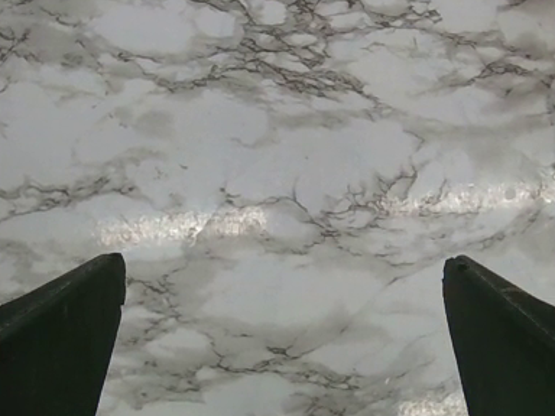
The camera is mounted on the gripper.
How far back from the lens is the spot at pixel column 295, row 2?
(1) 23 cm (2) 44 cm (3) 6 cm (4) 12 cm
(2) 44 cm
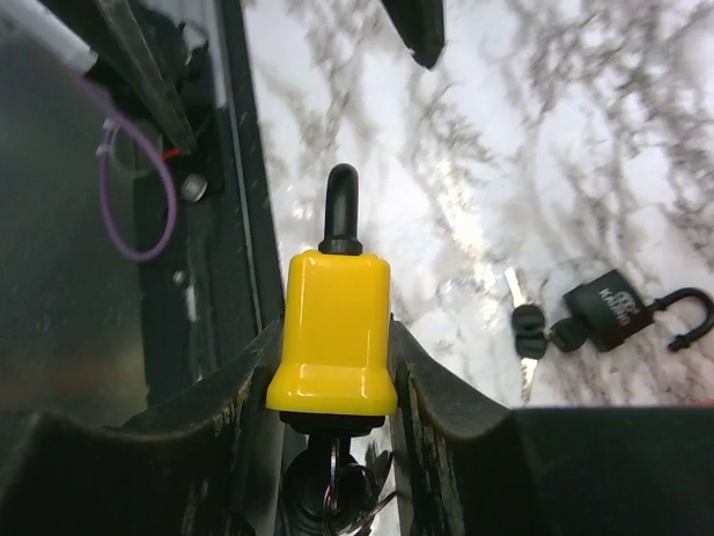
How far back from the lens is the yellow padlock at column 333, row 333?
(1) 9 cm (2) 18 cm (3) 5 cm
(1) 9 cm
